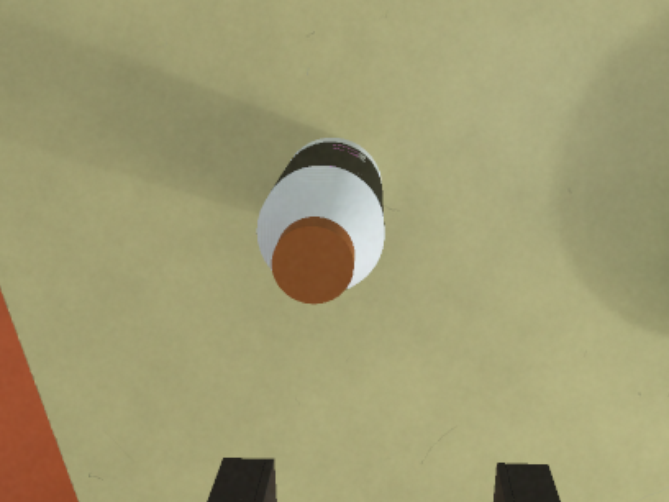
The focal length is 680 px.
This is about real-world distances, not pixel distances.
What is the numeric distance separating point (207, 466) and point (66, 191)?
0.614 ft

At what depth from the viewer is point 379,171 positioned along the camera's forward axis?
1.202ft

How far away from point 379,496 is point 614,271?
203mm

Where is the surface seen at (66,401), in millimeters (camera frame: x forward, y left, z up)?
(421, 161, -91)

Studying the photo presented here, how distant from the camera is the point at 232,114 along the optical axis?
362mm

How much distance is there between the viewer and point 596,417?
0.406 metres

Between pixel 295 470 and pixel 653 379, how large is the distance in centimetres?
22.8

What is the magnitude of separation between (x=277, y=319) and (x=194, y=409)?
80 mm

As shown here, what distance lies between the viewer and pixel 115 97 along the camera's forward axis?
0.363 meters

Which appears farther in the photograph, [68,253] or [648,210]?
[68,253]

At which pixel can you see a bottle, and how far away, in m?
(323, 220), 0.252 m

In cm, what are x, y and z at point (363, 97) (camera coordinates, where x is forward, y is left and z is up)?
(35.5, -1.5, 8.0)

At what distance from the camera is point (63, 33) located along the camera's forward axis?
1.162 feet

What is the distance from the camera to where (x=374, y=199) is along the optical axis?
0.283 meters

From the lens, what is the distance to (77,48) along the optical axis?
0.356m

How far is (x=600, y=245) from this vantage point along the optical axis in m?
0.372
